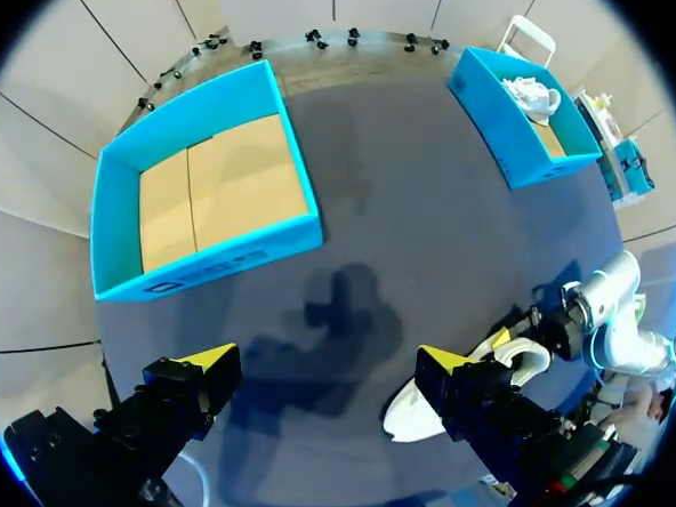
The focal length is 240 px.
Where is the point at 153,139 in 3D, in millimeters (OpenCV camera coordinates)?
(-359, -227, 332)

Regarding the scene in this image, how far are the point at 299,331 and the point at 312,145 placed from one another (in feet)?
1.064

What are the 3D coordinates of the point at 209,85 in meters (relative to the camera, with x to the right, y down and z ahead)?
(-0.209, -0.282, 0.285)

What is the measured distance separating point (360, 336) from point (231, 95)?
1.528 feet

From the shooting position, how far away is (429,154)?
0.413 m

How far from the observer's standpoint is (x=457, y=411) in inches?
2.43

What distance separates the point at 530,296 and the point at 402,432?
360 millimetres

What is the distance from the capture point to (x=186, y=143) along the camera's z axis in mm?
390

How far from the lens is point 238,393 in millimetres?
342

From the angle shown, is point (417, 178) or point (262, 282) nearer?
point (262, 282)

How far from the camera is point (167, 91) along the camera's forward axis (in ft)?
4.684

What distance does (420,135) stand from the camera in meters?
0.419

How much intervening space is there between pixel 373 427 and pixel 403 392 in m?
0.095

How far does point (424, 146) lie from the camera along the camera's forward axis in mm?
415

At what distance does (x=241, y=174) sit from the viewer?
39.4cm

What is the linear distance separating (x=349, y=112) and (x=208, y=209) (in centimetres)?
33.0

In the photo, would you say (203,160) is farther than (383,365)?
Yes

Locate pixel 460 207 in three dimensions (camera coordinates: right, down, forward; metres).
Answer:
(0.225, -0.085, 0.397)

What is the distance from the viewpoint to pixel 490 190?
405 mm

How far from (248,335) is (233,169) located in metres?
0.294

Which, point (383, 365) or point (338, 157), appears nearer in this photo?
point (383, 365)
